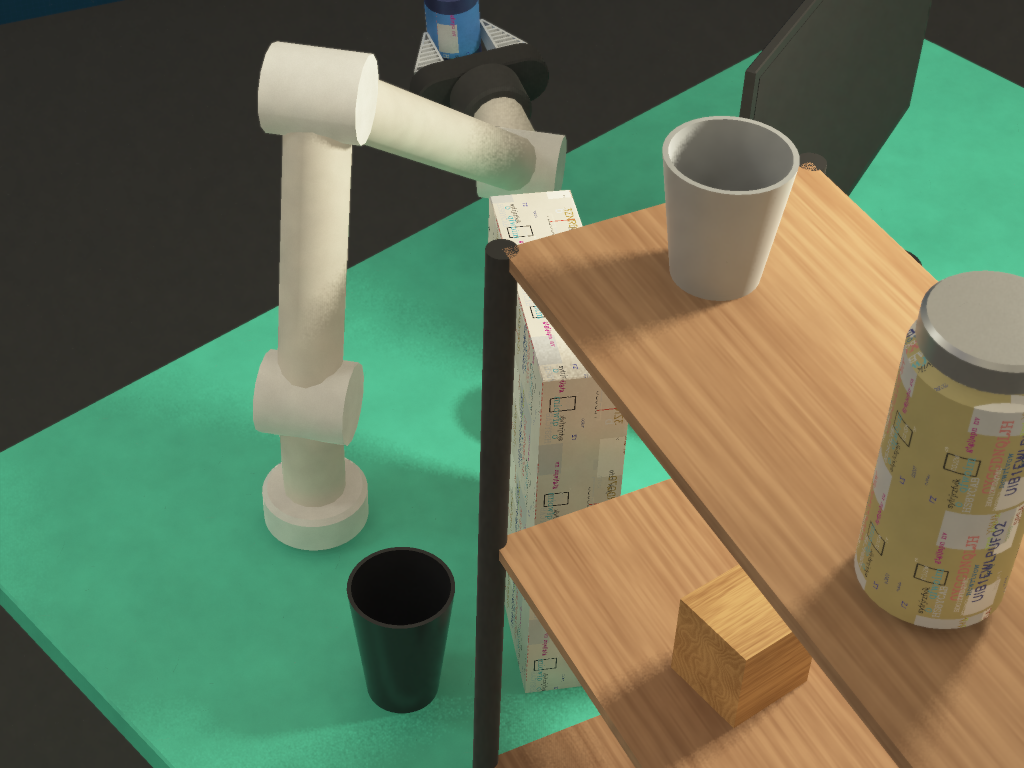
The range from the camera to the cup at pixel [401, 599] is 4.2ft.
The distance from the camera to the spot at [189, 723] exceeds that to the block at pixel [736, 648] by 1.0ft.
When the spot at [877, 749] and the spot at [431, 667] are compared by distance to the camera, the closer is the spot at [877, 749].
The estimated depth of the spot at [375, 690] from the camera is 4.2ft.
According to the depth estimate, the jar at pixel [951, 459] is 2.3ft from the camera.
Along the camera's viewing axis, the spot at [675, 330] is 3.0ft out.
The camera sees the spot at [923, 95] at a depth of 6.3ft.
